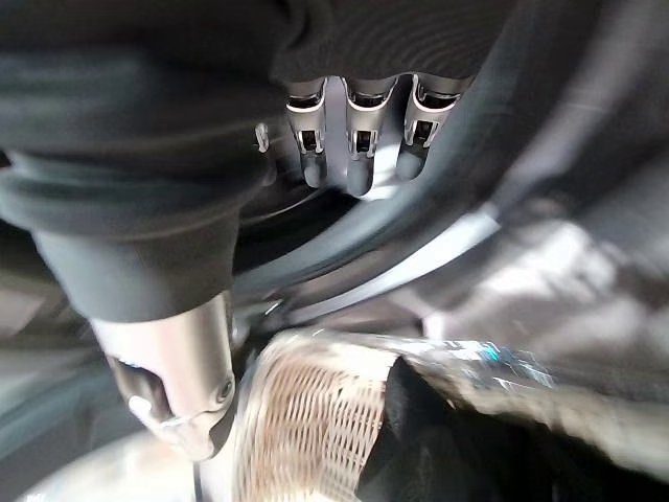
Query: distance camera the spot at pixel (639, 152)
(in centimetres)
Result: 16.6 centimetres
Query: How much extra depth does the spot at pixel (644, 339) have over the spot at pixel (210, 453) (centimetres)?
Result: 9.2 centimetres
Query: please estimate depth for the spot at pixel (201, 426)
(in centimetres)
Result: 10.0 centimetres
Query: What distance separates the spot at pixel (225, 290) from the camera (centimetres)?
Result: 8.2 centimetres
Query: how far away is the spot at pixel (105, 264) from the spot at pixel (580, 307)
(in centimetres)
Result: 26.6 centimetres
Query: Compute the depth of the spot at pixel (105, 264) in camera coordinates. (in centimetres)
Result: 6.3 centimetres
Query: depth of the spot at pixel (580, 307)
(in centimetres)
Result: 21.9 centimetres
